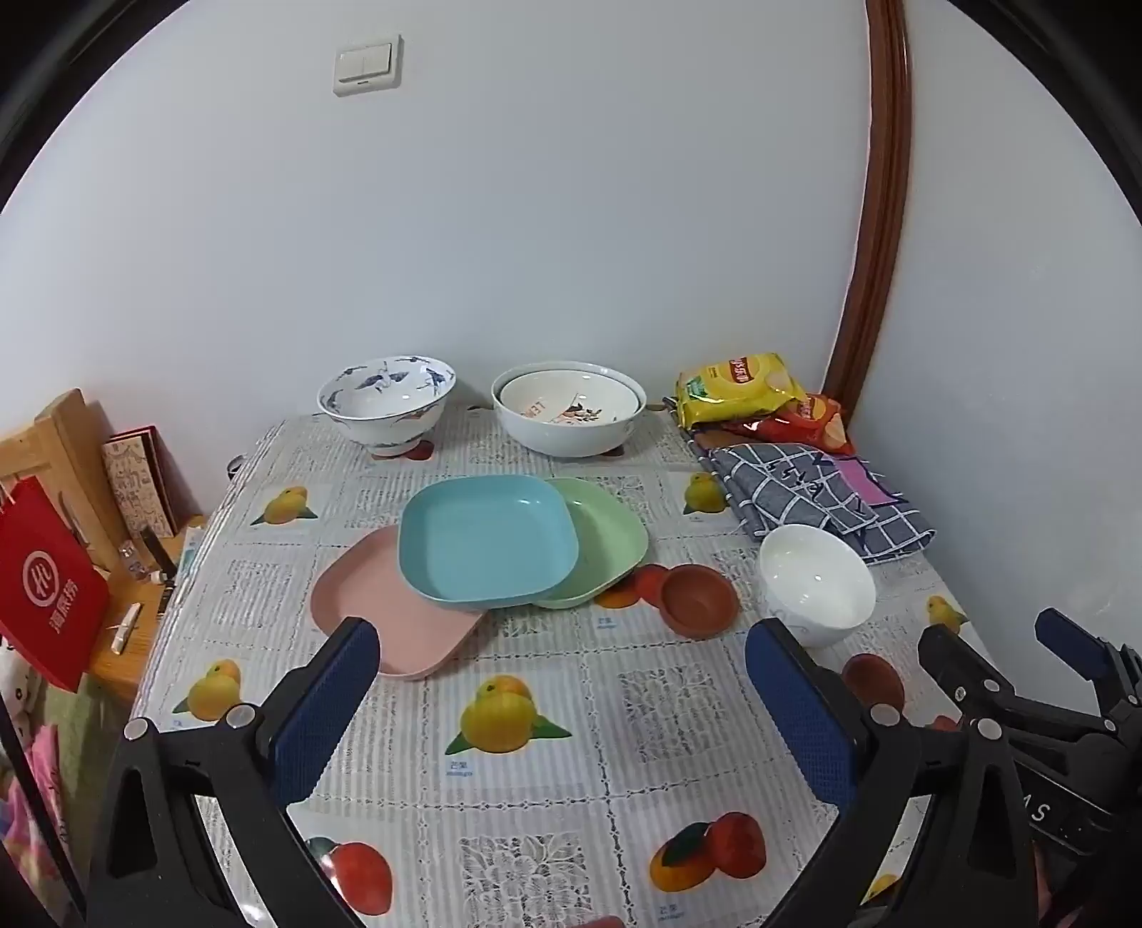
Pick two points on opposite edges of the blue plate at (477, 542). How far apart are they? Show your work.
Actual size ≈ 14.4 cm
Opposite edges: (398, 548), (576, 534)
Size in the image = sqrt((576 - 398)^2 + (548 - 534)^2) = 179 px
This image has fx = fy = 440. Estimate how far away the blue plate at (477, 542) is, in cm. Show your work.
Distance from the camera = focal length * actual size / size in the image = 440 * 14.4 / 179 = 35.4 cm
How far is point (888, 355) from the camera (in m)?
0.58
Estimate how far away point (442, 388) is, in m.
0.55
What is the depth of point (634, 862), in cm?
20.3
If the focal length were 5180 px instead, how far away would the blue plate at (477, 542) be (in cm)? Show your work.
Distance from the camera = focal length * actual size / size in the image = 5180 * 14.4 / 179 = 416.7 cm
